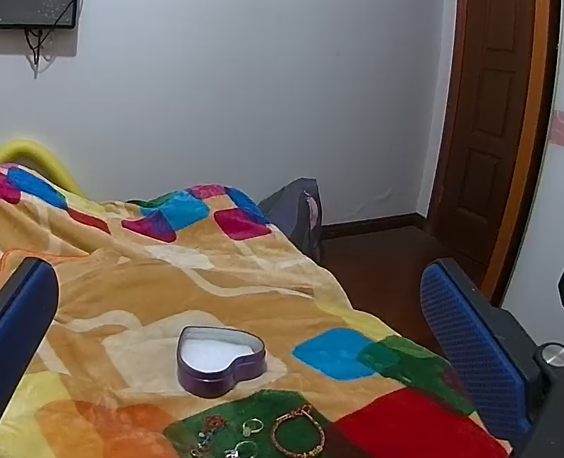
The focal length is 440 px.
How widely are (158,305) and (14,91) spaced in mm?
1269

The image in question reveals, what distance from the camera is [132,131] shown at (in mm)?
1606

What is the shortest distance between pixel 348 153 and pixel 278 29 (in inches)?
28.52

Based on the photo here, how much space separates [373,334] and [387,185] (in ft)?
6.157

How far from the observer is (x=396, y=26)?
1979 millimetres

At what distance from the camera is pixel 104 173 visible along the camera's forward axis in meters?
1.621

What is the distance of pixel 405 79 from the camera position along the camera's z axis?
6.994ft

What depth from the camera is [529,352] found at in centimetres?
8.0

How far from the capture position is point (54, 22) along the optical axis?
1.236m

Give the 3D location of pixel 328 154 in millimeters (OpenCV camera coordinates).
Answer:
(228, -355, 2082)

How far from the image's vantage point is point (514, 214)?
1247 millimetres

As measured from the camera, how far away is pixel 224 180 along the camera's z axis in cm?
188.1

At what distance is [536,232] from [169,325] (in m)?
1.170

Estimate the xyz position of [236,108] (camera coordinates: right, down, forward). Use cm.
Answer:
(-18.8, -50.5, 176.8)

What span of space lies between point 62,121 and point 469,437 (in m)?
1.607

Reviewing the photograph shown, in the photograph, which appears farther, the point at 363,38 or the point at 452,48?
the point at 452,48

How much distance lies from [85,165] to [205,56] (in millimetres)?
654

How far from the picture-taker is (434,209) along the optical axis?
7.931 ft

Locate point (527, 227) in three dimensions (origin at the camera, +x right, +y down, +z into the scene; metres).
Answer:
(0.793, 0.033, 1.250)

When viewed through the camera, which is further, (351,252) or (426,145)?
(426,145)

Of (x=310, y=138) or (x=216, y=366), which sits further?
(x=310, y=138)

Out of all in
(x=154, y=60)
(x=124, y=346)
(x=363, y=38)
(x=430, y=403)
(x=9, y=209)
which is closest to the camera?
(x=430, y=403)

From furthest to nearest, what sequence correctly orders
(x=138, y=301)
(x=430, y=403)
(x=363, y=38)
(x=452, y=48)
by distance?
(x=452, y=48), (x=363, y=38), (x=138, y=301), (x=430, y=403)
